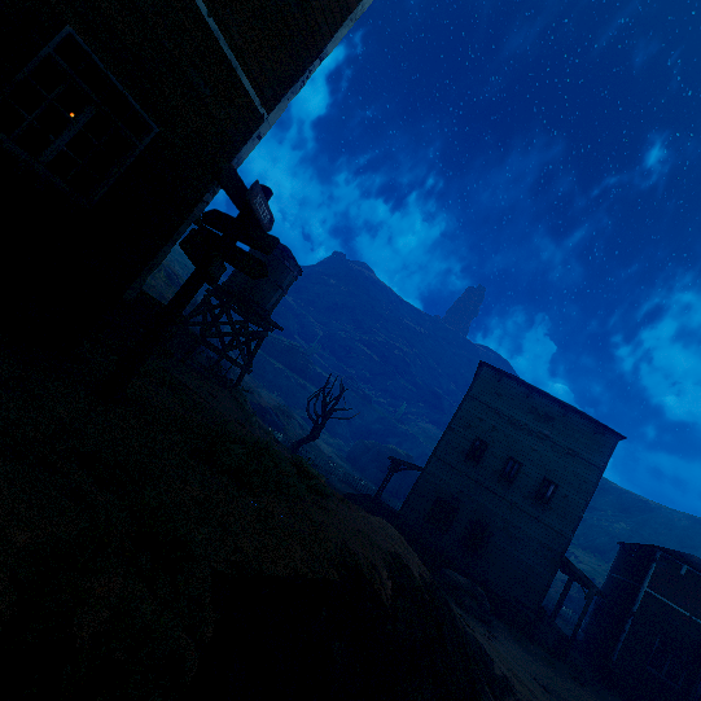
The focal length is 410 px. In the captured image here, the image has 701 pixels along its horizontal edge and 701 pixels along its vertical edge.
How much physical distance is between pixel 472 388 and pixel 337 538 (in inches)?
776

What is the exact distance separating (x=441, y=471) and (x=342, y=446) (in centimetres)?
4393

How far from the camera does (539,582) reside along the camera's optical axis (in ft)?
66.8

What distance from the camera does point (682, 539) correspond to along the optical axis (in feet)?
195

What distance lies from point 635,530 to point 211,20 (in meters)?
77.4

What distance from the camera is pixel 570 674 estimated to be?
56.8 ft

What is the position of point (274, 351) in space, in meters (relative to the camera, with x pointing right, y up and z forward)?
(-12.74, -0.31, 69.95)

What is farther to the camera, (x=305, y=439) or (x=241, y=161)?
(x=305, y=439)

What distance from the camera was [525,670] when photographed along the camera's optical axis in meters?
14.3

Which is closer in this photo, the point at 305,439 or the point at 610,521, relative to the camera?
the point at 305,439

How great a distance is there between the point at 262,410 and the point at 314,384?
42146mm

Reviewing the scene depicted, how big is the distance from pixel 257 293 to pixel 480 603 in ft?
53.7

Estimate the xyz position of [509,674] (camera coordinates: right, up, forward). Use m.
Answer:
(4.31, -8.78, 11.12)

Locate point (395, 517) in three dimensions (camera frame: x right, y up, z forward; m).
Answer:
(2.46, -9.10, 22.50)

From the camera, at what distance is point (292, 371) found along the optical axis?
238ft

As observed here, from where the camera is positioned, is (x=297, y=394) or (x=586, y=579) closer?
(x=586, y=579)

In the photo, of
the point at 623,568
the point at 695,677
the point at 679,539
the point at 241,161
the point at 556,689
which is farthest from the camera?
the point at 679,539

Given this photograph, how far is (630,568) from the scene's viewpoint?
23679mm

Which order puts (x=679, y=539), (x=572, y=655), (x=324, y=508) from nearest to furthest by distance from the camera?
(x=324, y=508) < (x=572, y=655) < (x=679, y=539)

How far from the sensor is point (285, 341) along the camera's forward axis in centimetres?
7279

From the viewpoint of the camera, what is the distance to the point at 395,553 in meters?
7.12

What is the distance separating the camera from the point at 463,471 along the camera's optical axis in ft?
74.1

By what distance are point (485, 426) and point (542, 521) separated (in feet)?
18.0
